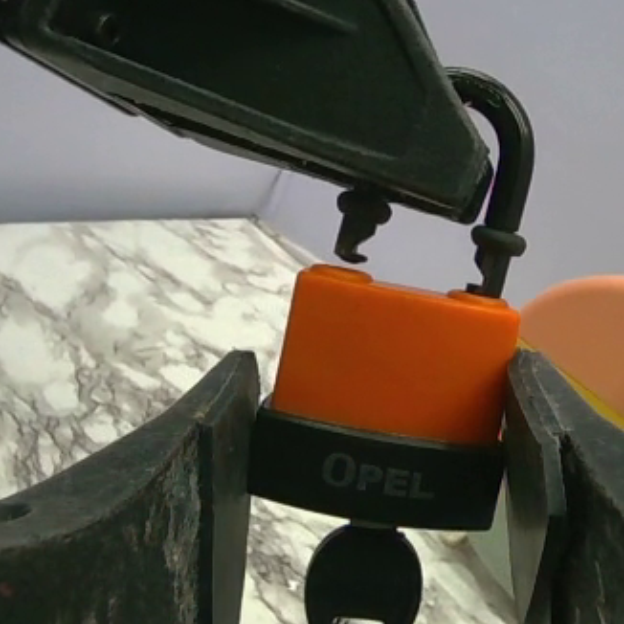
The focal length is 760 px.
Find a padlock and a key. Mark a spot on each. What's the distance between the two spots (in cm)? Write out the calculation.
Padlock: pixel (378, 425), depth ≈ 13.3 cm
Key: pixel (364, 573), depth ≈ 14.1 cm
Gap across the image ≈ 3.0 cm
Depth gap = 14.1 − 13.3 = 0.8 cm
Total distance = √(gap across the image² + depth gap²) = √(3.0² + 0.8²) = 3.1 cm
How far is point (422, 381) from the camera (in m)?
0.133
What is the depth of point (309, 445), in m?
0.130
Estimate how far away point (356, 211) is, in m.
0.139
